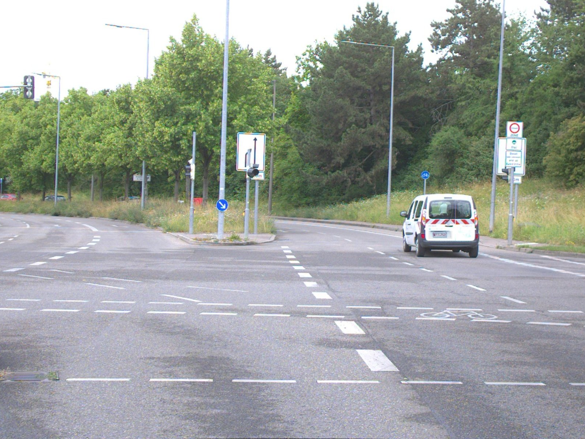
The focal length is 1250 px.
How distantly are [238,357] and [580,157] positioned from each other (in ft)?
205

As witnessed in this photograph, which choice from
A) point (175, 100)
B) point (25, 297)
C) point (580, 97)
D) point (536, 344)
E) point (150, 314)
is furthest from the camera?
point (580, 97)

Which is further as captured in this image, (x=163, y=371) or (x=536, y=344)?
(x=536, y=344)

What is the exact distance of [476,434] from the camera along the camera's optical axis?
829 centimetres

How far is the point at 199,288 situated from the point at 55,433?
13.3 metres

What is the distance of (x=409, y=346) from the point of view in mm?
12938

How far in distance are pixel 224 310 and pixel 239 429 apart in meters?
8.74

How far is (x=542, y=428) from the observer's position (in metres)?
8.46

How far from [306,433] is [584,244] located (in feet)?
105

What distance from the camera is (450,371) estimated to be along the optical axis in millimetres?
11155

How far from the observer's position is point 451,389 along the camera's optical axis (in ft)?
32.9

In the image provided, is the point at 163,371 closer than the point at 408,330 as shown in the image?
Yes

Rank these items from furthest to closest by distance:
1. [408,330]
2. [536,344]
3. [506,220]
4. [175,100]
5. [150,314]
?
[175,100] → [506,220] → [150,314] → [408,330] → [536,344]

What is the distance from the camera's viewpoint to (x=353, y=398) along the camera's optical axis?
31.3 ft

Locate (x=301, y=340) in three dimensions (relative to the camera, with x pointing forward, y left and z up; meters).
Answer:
(13.48, -0.10, -1.29)

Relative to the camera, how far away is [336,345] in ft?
42.4

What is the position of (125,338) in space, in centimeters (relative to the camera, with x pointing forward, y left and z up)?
(1318, 175, -125)

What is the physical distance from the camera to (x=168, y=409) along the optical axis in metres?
9.11

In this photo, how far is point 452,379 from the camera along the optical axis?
1055 centimetres

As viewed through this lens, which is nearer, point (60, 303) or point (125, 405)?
point (125, 405)

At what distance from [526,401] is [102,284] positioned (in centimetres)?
1363

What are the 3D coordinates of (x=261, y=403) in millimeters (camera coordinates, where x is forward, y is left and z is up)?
(9235, 229, -1348)

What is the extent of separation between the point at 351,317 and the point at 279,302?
2554 mm
